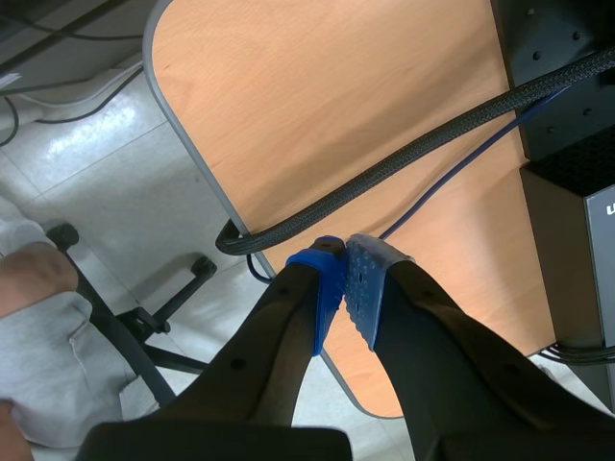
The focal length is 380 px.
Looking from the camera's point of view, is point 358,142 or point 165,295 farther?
point 165,295

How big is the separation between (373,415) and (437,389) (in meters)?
0.398

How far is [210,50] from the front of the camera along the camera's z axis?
25.9 cm

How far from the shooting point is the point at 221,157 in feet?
0.957

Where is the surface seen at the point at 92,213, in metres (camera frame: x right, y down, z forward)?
(-0.604, -0.067, 1.039)

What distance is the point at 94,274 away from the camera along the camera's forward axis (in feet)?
3.672

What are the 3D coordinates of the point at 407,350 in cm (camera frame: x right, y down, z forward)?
(2.3, 2.7, 9.0)

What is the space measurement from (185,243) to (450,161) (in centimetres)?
93.4

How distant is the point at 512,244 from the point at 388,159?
0.163 m

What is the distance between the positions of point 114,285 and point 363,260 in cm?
120.9

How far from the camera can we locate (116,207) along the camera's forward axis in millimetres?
1040

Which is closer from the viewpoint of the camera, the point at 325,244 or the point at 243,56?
the point at 325,244

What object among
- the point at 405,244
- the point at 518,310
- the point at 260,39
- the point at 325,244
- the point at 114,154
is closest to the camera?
the point at 325,244

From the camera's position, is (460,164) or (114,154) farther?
(114,154)

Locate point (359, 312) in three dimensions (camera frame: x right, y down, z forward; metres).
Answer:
(0.015, 0.023, 0.119)

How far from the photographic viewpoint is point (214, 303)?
1.194m

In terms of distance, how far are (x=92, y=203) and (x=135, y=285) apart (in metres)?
0.279

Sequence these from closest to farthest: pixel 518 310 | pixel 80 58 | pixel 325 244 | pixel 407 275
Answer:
pixel 407 275 → pixel 325 244 → pixel 518 310 → pixel 80 58

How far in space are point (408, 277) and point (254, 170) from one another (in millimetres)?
224

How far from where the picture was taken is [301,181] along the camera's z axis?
0.306m

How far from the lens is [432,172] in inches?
12.30

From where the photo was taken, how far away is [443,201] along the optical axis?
12.80 inches

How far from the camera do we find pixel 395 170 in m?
0.277
